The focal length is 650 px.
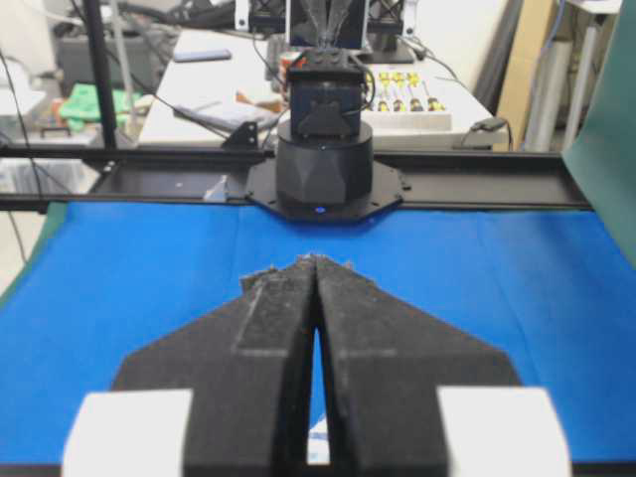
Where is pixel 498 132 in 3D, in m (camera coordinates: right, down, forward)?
(0.306, -0.190, 1.070)

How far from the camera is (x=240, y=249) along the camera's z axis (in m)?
0.713

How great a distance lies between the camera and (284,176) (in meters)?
0.774

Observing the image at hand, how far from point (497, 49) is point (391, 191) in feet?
6.344

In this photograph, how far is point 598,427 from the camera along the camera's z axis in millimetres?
502

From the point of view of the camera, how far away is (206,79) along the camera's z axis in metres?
1.308

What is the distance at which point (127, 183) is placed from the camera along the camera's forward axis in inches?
34.19

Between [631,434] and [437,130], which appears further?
[437,130]

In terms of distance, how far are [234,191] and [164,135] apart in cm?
26.6

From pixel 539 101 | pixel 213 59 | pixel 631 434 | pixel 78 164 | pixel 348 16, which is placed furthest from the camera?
pixel 539 101

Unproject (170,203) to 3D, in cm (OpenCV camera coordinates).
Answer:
(-18.0, -5.6, 81.3)

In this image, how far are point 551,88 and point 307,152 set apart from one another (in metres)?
2.053

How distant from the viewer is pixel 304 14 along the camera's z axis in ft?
2.207

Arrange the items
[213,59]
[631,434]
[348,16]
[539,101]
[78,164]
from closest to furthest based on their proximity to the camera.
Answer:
[631,434] → [348,16] → [78,164] → [213,59] → [539,101]

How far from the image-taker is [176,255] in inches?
27.71

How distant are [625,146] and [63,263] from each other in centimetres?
65.4

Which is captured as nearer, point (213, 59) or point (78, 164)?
point (78, 164)

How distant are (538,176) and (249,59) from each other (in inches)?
30.81

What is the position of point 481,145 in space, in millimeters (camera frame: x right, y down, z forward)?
(280, -171, 1081)

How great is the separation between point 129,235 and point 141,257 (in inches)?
2.16

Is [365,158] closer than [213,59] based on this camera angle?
Yes

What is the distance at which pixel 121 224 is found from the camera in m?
0.765

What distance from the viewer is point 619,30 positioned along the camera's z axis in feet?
2.467
